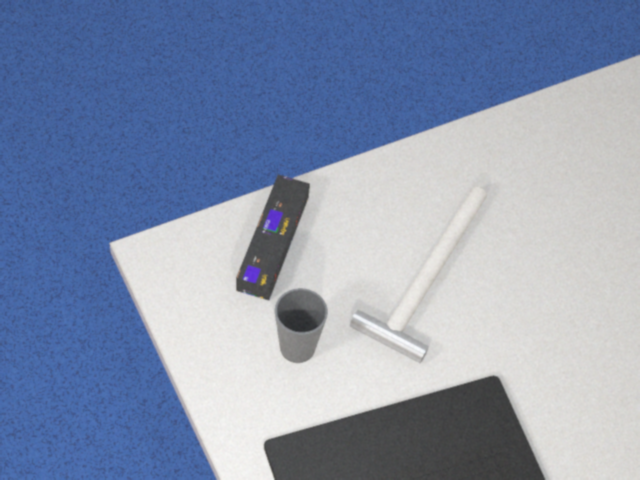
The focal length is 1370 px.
Q1. How far is the cup at (x=300, y=318) from where the picture was taken? A rough figure will do.
A1. 1.9 metres, roughly.

Q2. Is the box at (x=272, y=237) more than 4 metres from where the picture was taken?
A2. No.

Q3. How far from the camera would you say the hammer at (x=420, y=287) is? A rough figure will do.
A3. 1.9 metres, roughly.

Q4. What depth does the camera see the spot at pixel (x=471, y=2) at? A rough figure will do.
A4. About 3.5 metres from the camera.

Q5. Which is farther away in this picture, the spot at pixel (x=582, y=478) or the spot at pixel (x=165, y=60)?
A5. The spot at pixel (x=165, y=60) is farther.

Q6. please estimate depth for the spot at pixel (x=207, y=214)
A rough figure will do.
A6. I'd say 2.0 metres.

Q7. Pick the nearer of the spot at pixel (x=135, y=313) and the spot at pixel (x=275, y=448).
A7. The spot at pixel (x=275, y=448) is closer to the camera.

